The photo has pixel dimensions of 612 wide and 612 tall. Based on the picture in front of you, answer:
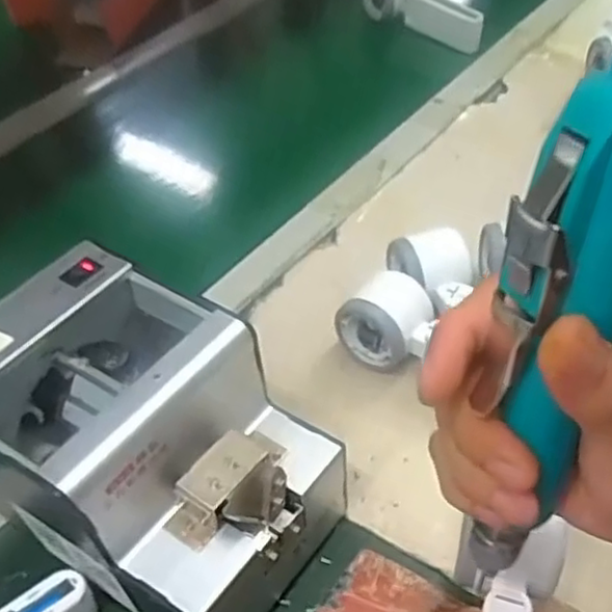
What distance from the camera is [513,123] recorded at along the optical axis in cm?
77.2

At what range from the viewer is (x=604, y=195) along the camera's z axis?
0.597 ft

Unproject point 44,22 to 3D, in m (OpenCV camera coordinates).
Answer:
(-0.290, -0.312, 0.918)

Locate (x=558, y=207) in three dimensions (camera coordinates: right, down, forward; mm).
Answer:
(66, -24, 184)

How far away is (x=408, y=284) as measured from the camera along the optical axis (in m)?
0.521

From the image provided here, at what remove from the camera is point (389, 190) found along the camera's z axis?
2.231ft

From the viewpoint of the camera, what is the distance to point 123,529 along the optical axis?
0.362 meters

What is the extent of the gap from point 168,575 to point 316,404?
18.8cm

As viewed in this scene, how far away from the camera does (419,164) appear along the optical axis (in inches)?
27.61

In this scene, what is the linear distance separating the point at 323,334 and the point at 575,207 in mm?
380

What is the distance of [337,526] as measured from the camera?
1.461ft

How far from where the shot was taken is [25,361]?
15.11 inches

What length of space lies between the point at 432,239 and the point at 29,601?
36.4 centimetres

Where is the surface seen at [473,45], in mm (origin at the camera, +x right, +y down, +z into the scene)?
(200, -295, 869)

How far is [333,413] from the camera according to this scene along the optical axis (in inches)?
19.87
